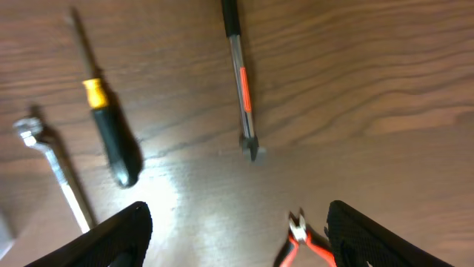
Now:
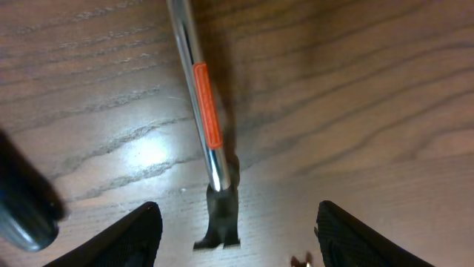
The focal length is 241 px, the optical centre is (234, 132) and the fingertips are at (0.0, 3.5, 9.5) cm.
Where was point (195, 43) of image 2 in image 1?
[241, 56]
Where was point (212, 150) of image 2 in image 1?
[245, 112]
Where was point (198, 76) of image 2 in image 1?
[242, 73]
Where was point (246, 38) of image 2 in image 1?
[263, 59]
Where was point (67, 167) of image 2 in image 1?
[149, 134]
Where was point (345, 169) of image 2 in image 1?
[320, 141]
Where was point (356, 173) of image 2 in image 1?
[328, 144]
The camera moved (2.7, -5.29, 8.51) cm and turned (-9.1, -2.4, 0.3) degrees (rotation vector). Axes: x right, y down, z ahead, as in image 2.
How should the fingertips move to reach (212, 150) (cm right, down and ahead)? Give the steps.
Same point in image 1: (245, 112)
Lens distortion: small
Without the rotation = (245, 112) rotated by (9.1, 2.4, -0.3) degrees = (255, 72)
Parallax in y = 72 - 150 = -78 px
Pixels from centre = 72 - 132 = -60 px
Depth = (focal length · move down - pixels from centre · move ahead) / parallax = (241 · (-5.29) - (-60) · 8.51) / (-78) = (-1274.89 - (-510.6)) / (-78) = -764.29 / (-78) = 9.8 cm
Right of the camera = (x - centre x) · depth / focal length = (212 - 234) · 9.8 / 241 = -0.9 cm
Down from the camera = (y - centre y) · depth / focal length = (150 - 132) · 9.8 / 241 = 0.7 cm
Offset = (right, down, depth) - fingertips = (-0.9, 0.7, 9.8) - (0.0, 3.5, 9.5) = (-0.9, -2.8, 0.3) cm
Between the fingers? no
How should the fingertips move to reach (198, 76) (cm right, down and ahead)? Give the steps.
Same point in image 1: (242, 73)
Lens distortion: small
Without the rotation = (242, 73) rotated by (9.1, 2.4, -0.3) degrees = (252, 30)
Parallax in x = 252 - 198 = 54 px
Pixels from centre = 252 - 234 = 18 px
Depth = (focal length · move right - pixels from centre · move ahead) / parallax = (241 · 2.7 - 18 · 8.51) / 54 = (650.7 - 153.18) / 54 = 497.52 / 54 = 9.2 cm
Right of the camera = (x - centre x) · depth / focal length = (198 - 234) · 9.2 / 241 = -1.4 cm
Down from the camera = (y - centre y) · depth / focal length = (76 - 132) · 9.2 / 241 = -2.1 cm
Offset = (right, down, depth) - fingertips = (-1.4, -2.1, 9.2) - (0.0, 3.5, 9.5) = (-1.4, -5.6, -0.3) cm
Between the fingers? no
